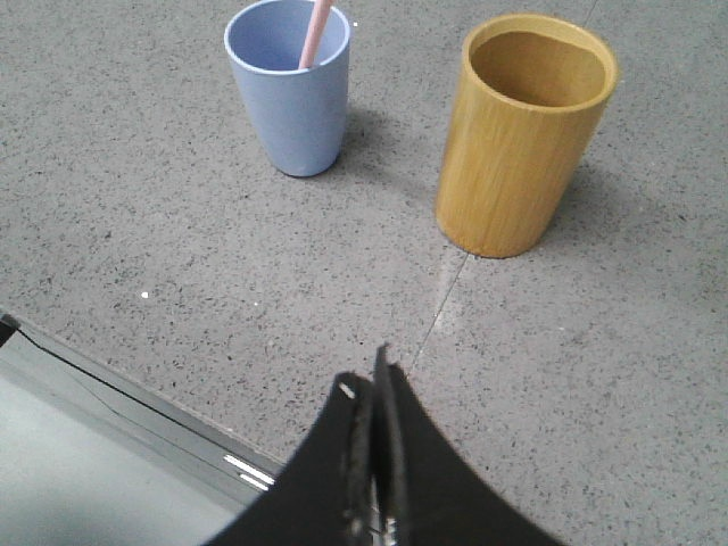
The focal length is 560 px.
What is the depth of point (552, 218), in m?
0.403
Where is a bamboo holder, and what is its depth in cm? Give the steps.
Pixel: (537, 82)
Endpoints: (454, 105), (575, 163)
Size in the image = sqrt((575 - 454)^2 + (163 - 105)^2) = 134 px
Actual size: about 7.5 cm
Distance = focal length * actual size / size in the image = 560 * 7.5 / 134 = 31.3 cm
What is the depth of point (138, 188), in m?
0.420
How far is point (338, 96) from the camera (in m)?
0.366
